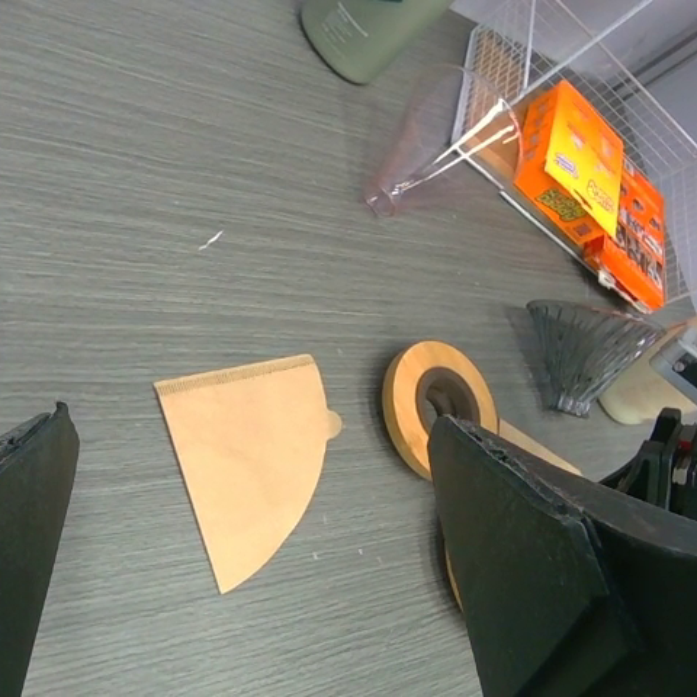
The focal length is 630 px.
Say the depth of the green bottle at pixel (369,42). In millimeters, please. -> Around 491 millimeters.
Which way to the green bottle at pixel (369,42) from the tool tip, left or right? -> Right.
How far forward is the wooden disc at pixel (433,376), measured from the fingertips along where the gripper points? In millimeters, please. -> Around 183 millimeters.
